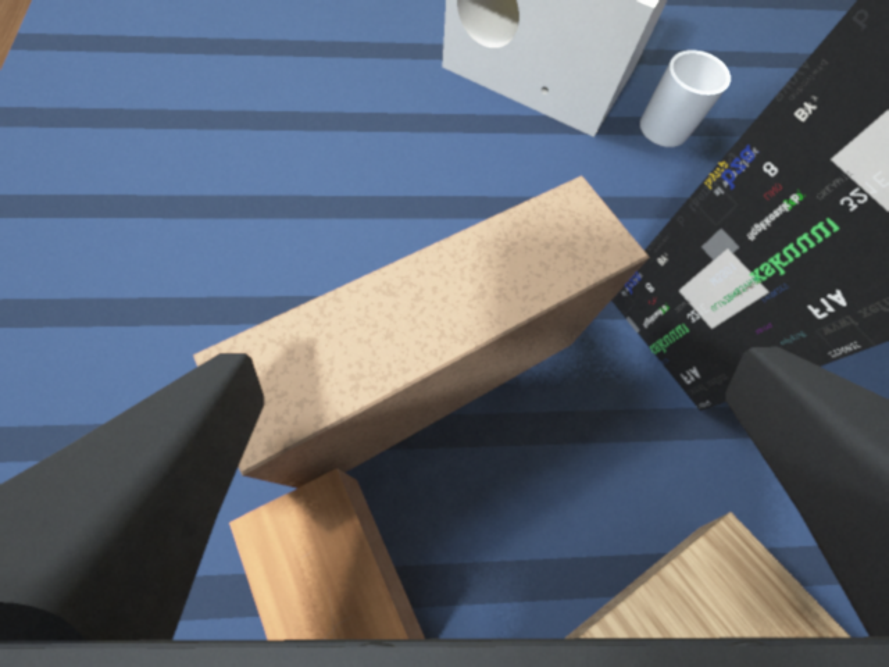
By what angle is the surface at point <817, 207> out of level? Approximately 90°
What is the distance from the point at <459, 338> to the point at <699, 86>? Approximately 9.1 inches
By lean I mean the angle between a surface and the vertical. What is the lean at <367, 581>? Approximately 90°
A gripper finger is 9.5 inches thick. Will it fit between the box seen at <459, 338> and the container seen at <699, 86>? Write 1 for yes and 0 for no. 0
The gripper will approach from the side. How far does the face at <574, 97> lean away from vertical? Approximately 0°
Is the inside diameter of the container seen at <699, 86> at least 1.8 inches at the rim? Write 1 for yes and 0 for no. 0
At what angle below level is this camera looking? Approximately 68°
